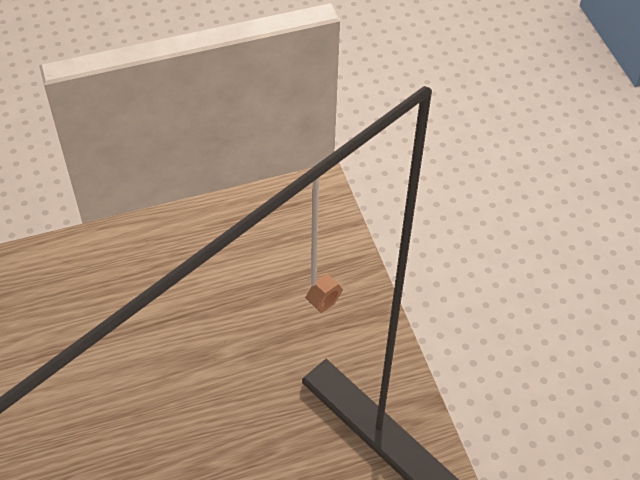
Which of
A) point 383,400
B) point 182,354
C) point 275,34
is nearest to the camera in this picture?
point 383,400

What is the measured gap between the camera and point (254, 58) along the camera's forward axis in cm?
155.3

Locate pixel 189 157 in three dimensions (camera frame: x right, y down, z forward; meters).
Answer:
(-0.208, -0.131, 1.682)

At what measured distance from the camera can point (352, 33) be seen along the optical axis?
2411mm

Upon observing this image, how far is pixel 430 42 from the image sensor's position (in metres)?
2.398

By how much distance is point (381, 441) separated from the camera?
0.895 metres

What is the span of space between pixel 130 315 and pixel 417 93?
195 mm

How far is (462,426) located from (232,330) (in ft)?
3.167

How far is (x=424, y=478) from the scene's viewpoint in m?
0.876

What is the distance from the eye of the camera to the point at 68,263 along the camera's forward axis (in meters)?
1.010

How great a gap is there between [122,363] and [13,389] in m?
0.496

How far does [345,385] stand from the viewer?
3.035 ft

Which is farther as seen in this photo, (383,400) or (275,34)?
(275,34)

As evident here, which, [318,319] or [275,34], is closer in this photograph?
[318,319]

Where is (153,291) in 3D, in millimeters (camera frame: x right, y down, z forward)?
(-77, 24, 487)

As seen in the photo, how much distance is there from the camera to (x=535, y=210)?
212.3 centimetres

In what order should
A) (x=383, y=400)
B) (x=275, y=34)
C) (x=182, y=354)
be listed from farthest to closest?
(x=275, y=34) → (x=182, y=354) → (x=383, y=400)

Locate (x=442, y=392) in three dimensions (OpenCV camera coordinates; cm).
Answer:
(21.8, 27.2, 188.2)

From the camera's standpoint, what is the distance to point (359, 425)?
0.903 metres

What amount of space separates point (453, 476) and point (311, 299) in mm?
328

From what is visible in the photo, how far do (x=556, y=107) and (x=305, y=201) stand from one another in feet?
4.465

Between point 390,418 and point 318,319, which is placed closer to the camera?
point 390,418

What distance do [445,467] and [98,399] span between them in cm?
30.6
